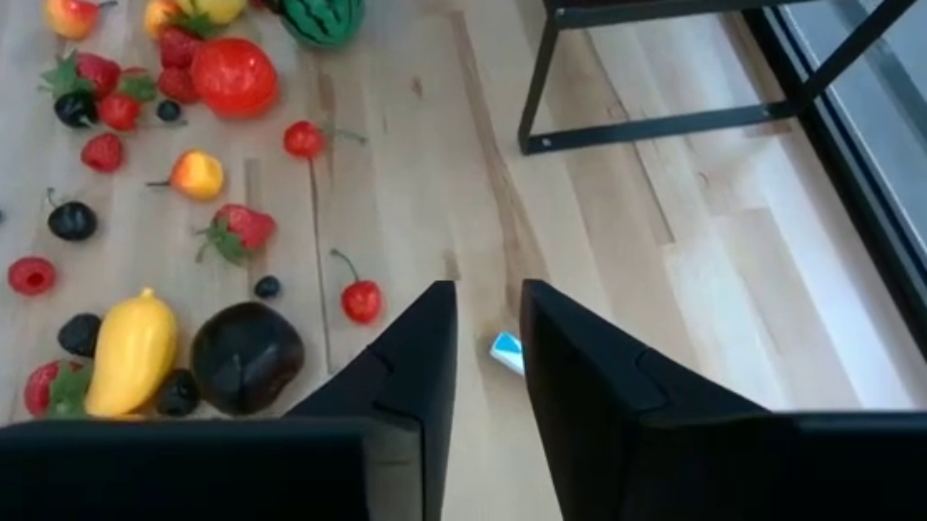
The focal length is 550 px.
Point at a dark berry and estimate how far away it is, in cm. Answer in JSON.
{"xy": [75, 336], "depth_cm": 30.1}
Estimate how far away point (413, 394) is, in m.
0.063
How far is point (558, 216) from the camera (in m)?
0.361
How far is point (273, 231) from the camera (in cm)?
35.0
